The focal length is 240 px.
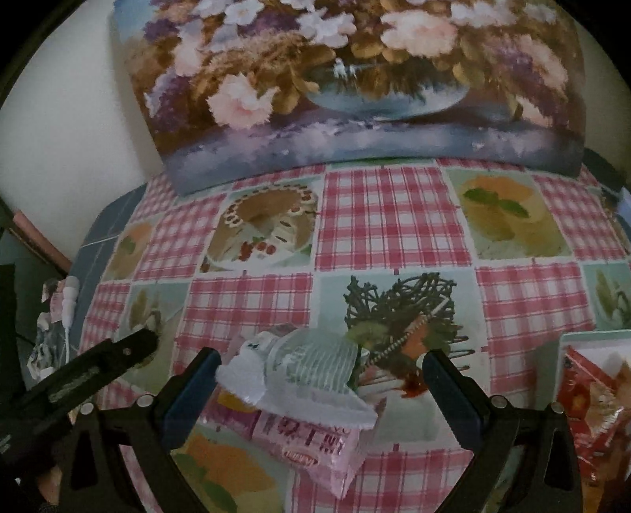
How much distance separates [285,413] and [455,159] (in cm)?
27.6

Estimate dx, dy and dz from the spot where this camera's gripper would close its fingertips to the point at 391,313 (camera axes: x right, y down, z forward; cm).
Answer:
(4.6, -1.3, 2.5)

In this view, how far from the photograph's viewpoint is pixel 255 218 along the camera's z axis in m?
0.23

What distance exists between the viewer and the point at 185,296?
20.6 cm

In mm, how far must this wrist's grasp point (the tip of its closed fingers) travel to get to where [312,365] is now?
35

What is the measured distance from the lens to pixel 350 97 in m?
0.19

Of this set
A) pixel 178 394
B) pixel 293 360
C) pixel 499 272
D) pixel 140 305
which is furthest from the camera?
pixel 140 305

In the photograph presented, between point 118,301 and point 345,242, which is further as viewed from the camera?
point 118,301

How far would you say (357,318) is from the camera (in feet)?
0.52

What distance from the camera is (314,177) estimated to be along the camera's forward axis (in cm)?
24.1

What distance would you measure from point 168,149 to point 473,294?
380 millimetres

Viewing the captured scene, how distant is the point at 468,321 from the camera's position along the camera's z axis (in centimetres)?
13.6

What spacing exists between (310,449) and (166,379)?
0.487 feet

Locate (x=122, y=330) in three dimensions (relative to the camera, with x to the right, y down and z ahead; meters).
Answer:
(-0.230, 0.062, 0.209)

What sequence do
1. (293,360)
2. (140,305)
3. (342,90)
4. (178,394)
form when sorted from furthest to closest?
(140,305), (342,90), (293,360), (178,394)

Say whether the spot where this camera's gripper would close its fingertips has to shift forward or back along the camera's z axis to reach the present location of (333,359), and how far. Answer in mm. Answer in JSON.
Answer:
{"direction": "back", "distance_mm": 27}

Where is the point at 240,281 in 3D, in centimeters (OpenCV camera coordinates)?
(-6.6, 0.3, 19.7)

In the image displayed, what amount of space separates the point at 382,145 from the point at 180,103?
24.8 centimetres

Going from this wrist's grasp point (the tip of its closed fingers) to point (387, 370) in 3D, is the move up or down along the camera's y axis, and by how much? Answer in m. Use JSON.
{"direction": "down", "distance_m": 0.020}

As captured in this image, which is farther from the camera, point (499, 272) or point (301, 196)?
point (301, 196)

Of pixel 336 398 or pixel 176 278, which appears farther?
pixel 176 278

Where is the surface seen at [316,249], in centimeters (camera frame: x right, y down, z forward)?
(-0.2, -2.2, 19.2)

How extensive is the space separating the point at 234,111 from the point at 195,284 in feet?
0.64

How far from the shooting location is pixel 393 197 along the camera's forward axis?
20.2 cm

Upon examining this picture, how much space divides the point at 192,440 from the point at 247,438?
3.05 inches

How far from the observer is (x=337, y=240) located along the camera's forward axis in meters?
0.19

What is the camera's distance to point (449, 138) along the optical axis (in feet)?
0.65
